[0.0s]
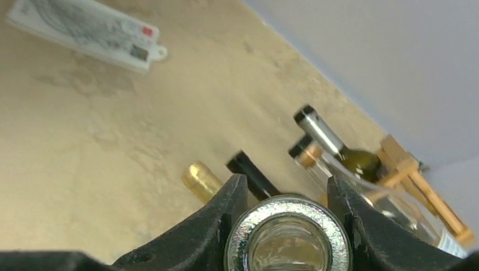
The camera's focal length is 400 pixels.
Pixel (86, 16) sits 577 mm from the camera.
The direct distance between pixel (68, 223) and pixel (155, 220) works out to 98 mm.
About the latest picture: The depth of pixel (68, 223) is 487 mm.
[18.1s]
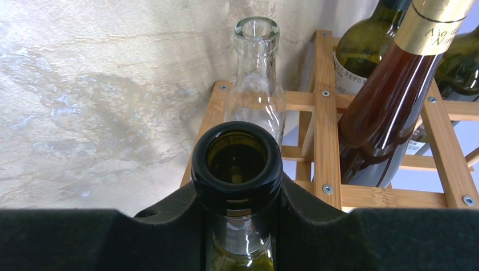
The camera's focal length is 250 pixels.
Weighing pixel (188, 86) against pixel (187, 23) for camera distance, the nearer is pixel (187, 23).
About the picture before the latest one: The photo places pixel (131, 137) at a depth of 550 mm.
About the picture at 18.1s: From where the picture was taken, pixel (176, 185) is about 354 mm away.
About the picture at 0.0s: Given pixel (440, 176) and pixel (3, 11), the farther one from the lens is pixel (440, 176).
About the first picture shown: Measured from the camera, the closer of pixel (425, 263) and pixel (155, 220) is pixel (425, 263).
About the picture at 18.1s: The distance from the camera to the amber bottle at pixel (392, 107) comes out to 178 mm.
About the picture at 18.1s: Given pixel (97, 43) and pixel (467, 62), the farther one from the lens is pixel (467, 62).
